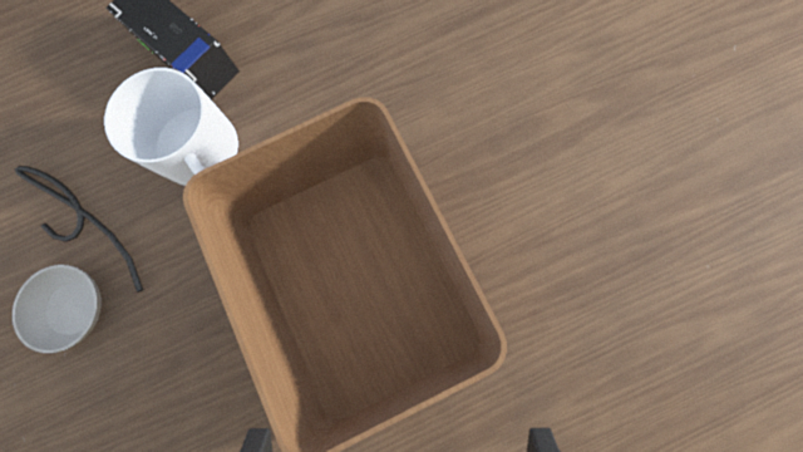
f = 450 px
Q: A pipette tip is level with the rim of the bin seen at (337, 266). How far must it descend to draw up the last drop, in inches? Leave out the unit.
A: 4.9
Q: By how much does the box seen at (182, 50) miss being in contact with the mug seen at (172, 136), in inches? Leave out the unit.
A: 0.3
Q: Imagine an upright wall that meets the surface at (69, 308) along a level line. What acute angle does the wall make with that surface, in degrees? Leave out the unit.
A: 90
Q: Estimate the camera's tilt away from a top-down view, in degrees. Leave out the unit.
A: 12
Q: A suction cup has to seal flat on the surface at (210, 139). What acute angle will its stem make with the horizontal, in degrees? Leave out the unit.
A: 1
